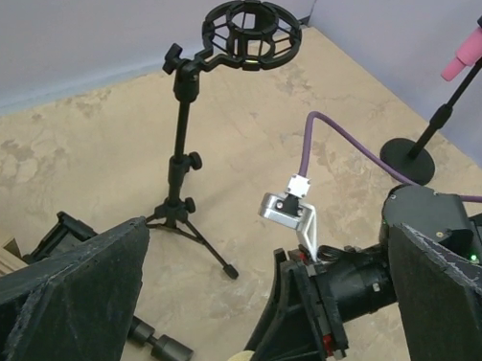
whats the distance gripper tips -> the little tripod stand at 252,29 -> 11.3 inches
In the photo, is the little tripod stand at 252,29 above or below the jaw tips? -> above
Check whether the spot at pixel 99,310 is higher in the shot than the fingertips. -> no
